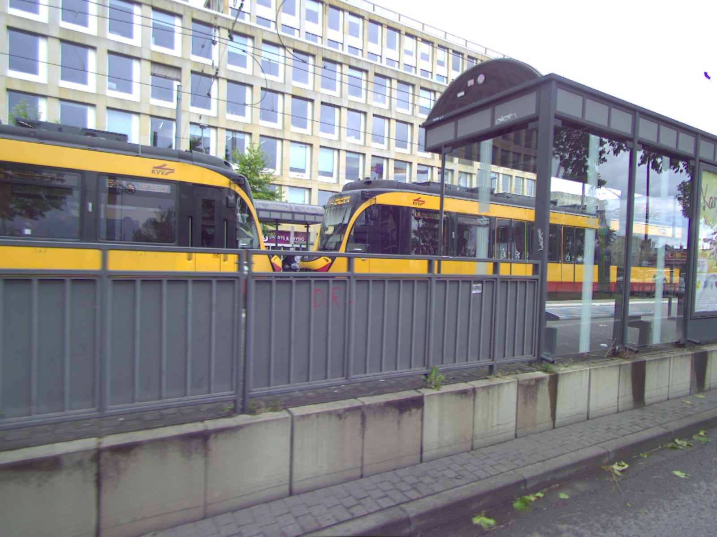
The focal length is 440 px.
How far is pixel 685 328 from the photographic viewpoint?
217 inches

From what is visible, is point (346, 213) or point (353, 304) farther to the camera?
point (346, 213)

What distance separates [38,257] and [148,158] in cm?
279

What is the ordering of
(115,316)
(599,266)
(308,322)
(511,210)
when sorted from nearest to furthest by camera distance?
(115,316)
(308,322)
(511,210)
(599,266)

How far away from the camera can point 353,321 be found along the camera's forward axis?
3045 millimetres

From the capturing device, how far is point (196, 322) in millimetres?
2500

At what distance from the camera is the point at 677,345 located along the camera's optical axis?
211 inches

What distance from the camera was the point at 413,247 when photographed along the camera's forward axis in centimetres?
1343

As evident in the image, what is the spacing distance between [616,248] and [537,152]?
1563 mm

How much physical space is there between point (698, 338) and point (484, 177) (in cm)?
387

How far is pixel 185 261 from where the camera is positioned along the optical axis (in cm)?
985

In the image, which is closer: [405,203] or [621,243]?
[621,243]

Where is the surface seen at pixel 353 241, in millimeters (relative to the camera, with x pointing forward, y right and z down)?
(12545, -123, -727)

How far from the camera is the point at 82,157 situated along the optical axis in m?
8.82

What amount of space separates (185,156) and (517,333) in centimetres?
863

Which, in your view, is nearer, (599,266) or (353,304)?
(353,304)

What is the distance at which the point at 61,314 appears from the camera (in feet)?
7.15

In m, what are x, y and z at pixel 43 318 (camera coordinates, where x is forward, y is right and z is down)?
(2.16, -1.54, 0.24)

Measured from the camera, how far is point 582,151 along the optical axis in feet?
13.9

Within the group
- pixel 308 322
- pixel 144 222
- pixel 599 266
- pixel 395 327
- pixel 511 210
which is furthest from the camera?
pixel 599 266

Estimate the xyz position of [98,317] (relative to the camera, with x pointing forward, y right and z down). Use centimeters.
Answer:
(226, -132, 24)

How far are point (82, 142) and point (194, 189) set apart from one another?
2239 millimetres

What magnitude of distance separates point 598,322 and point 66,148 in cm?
1011
